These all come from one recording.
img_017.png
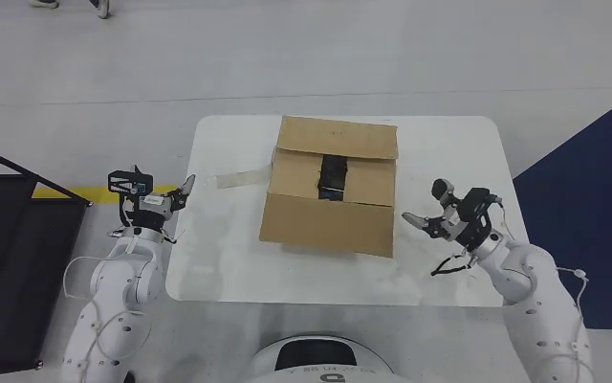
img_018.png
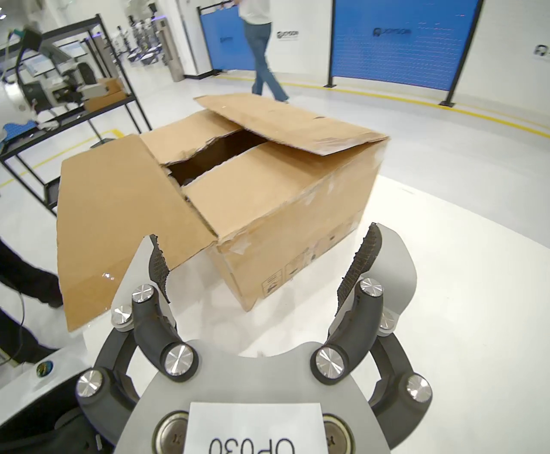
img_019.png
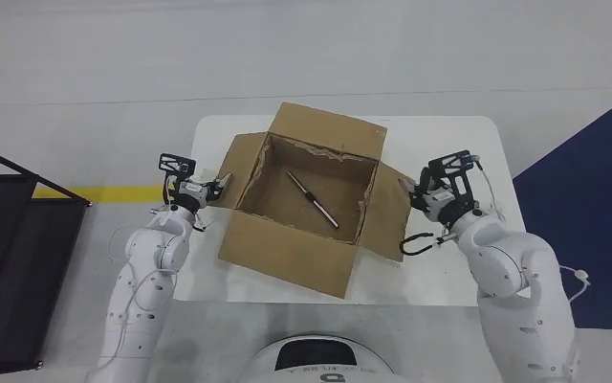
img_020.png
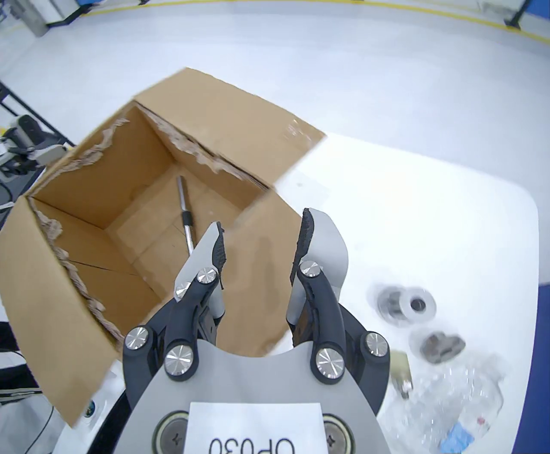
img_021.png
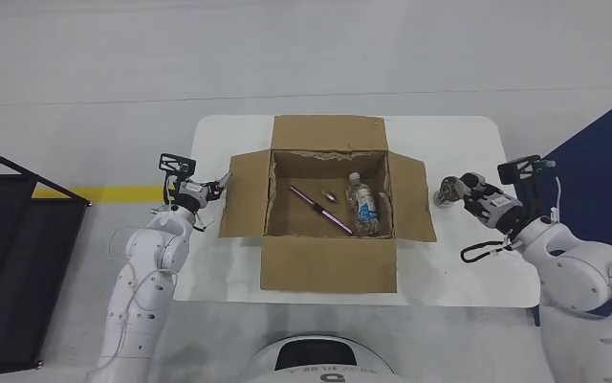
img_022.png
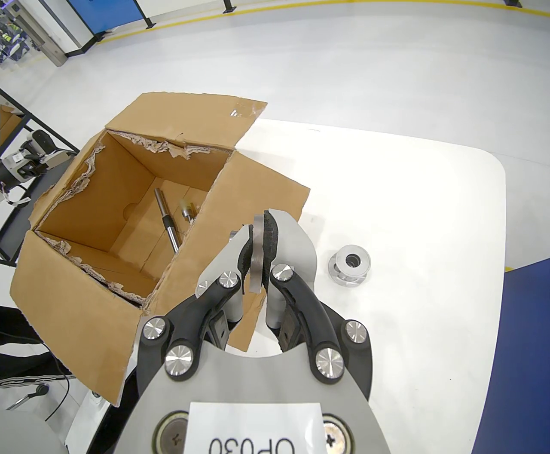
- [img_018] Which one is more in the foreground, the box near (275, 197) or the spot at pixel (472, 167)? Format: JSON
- {"result": "box near (275, 197)"}
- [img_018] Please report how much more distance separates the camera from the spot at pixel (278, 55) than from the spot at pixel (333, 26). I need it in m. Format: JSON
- {"result_m": 0.75}
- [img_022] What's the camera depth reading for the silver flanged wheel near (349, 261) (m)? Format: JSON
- {"result_m": 0.30}
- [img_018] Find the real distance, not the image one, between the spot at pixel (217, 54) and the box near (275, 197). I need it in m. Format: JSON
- {"result_m": 5.05}
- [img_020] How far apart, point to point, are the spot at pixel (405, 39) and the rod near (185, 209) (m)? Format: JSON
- {"result_m": 2.21}
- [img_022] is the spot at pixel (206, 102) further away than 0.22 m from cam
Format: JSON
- {"result": true}
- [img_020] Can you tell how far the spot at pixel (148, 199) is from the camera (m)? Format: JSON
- {"result_m": 0.45}
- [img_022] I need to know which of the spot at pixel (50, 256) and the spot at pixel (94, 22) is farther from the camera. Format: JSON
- {"result": "spot at pixel (94, 22)"}
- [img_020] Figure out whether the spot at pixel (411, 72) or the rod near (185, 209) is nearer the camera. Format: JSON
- {"result": "rod near (185, 209)"}
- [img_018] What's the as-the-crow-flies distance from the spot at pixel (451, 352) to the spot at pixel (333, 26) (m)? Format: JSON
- {"result_m": 3.37}
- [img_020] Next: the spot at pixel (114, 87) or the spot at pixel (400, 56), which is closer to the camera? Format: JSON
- {"result": "spot at pixel (400, 56)"}
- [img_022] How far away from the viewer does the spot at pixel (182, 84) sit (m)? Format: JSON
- {"result_m": 1.87}
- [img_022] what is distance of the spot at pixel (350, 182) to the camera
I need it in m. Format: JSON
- {"result_m": 0.40}
